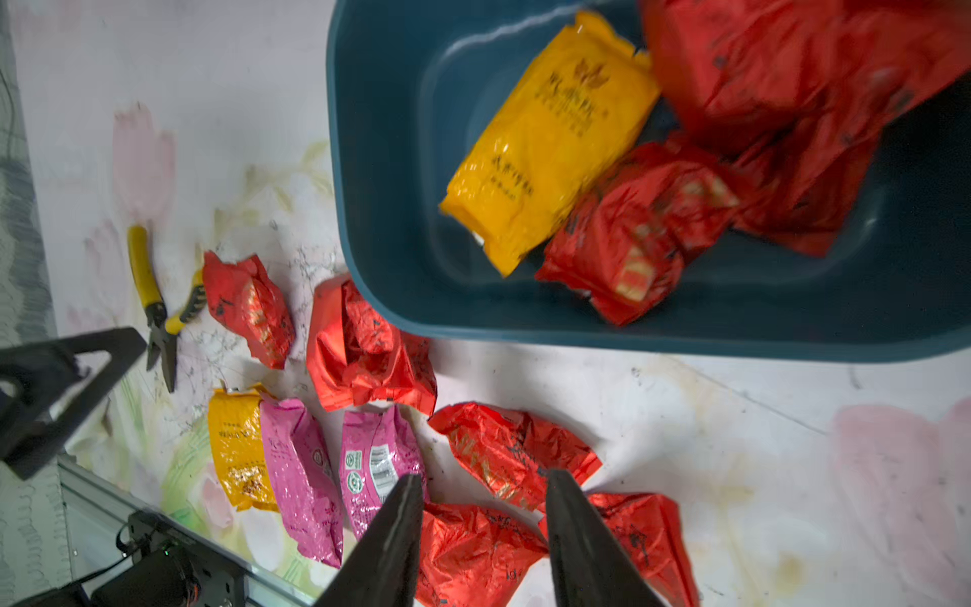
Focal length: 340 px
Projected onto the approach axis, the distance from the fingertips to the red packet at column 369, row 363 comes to 11 centimetres.
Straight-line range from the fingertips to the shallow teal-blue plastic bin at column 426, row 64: 21 centimetres.
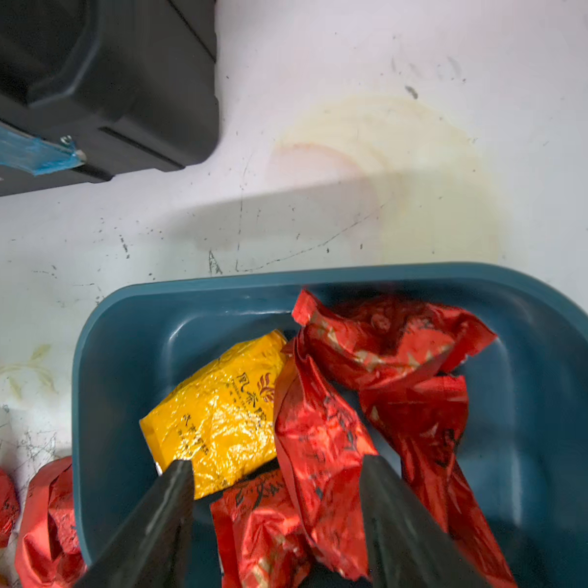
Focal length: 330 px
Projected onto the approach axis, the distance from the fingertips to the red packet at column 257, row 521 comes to 4 centimetres.
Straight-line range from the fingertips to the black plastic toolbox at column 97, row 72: 15 centimetres.
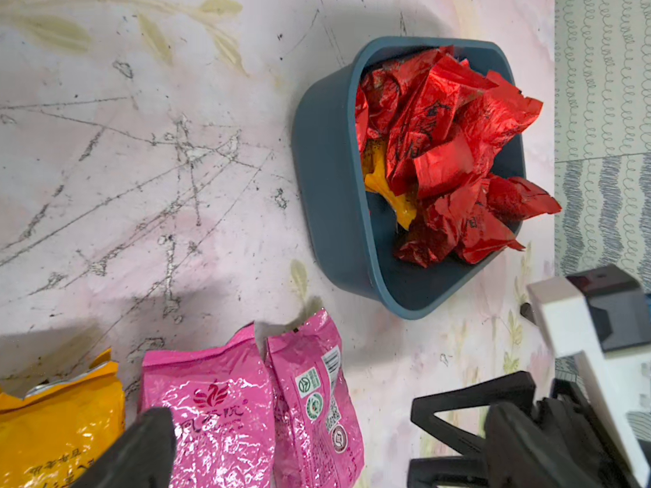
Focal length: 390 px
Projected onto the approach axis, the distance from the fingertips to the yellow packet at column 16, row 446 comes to 2 centimetres.
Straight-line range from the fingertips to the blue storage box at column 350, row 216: 14 centimetres.
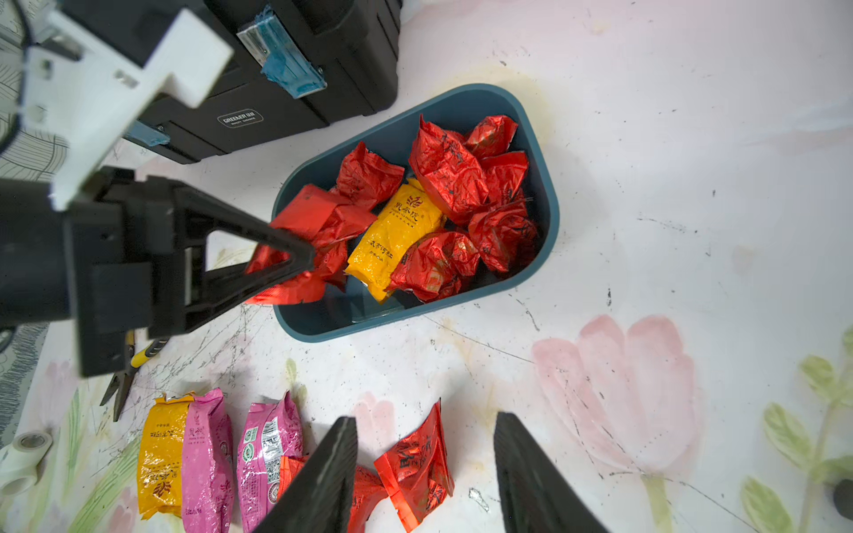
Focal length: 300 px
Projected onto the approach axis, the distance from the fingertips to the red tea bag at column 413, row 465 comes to 8 centimetres.
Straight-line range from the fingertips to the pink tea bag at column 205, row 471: 31 centimetres.
